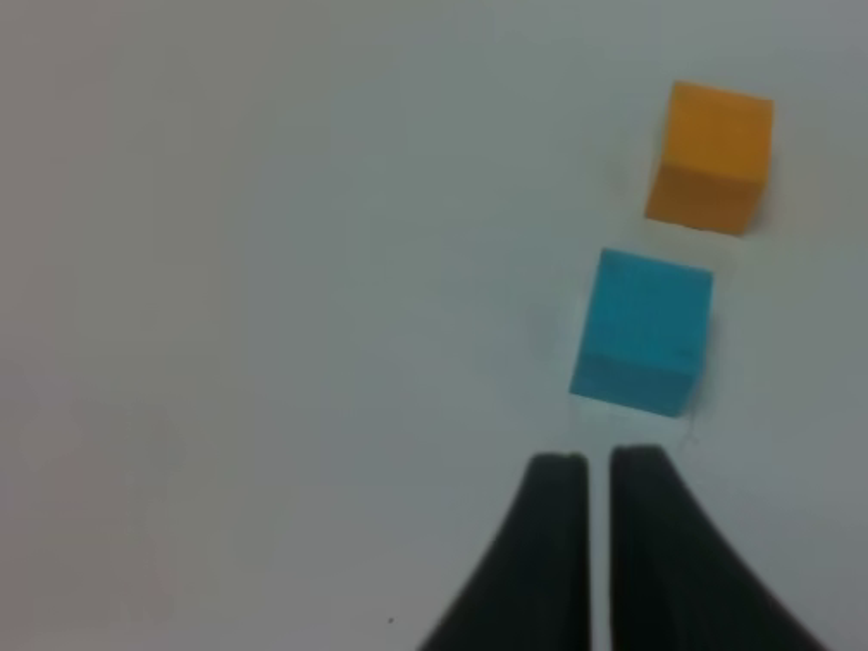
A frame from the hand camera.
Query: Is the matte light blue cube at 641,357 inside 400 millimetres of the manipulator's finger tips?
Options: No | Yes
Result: Yes
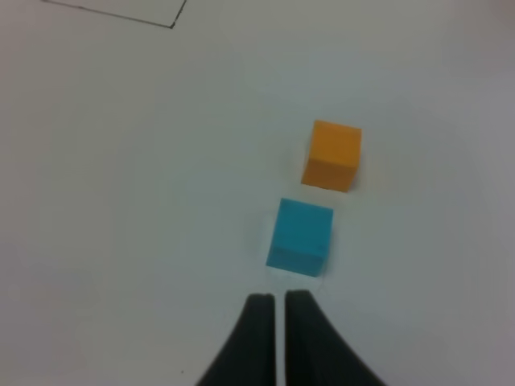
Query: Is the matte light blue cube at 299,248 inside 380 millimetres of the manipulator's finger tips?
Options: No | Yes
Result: Yes
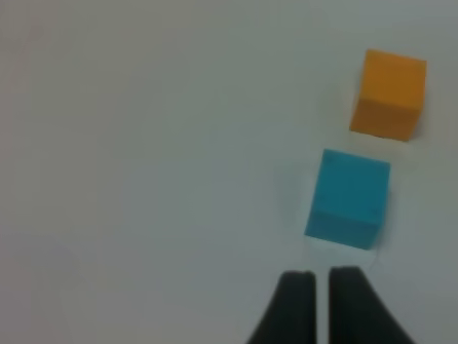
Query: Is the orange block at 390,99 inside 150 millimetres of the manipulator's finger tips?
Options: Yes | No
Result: No
